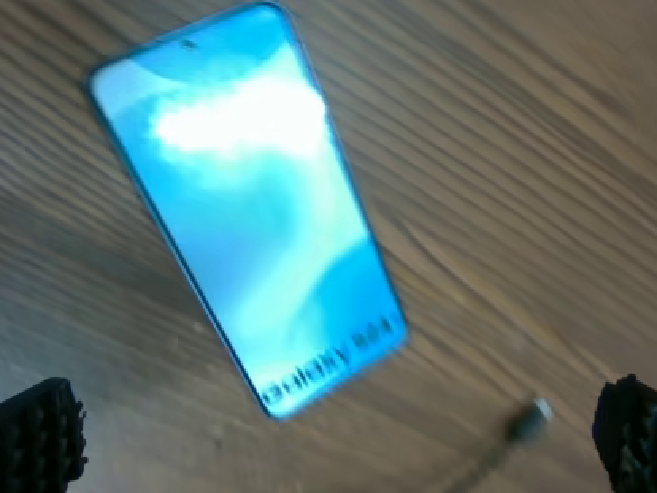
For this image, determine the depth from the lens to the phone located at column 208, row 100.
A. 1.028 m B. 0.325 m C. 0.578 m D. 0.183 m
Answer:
D
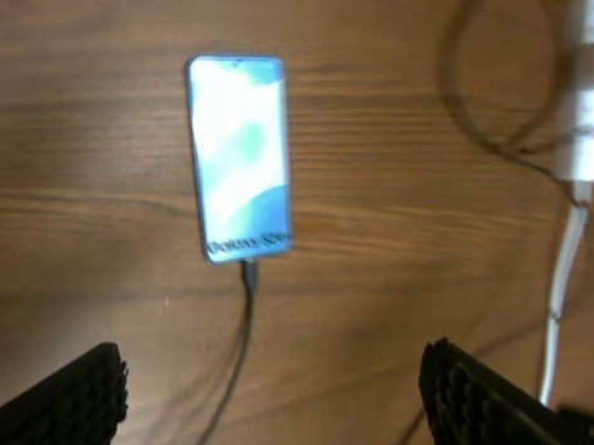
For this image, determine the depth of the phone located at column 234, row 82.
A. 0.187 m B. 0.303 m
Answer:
B
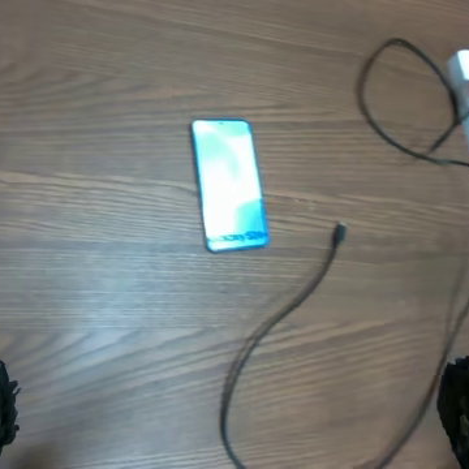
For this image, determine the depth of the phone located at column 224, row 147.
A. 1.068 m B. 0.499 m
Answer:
B
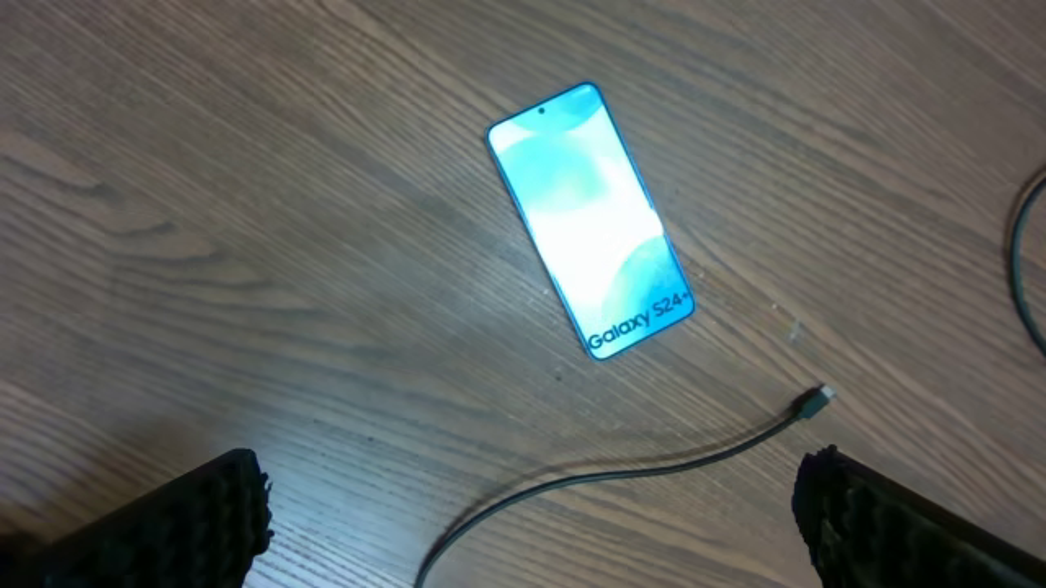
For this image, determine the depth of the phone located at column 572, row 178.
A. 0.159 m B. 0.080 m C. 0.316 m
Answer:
C
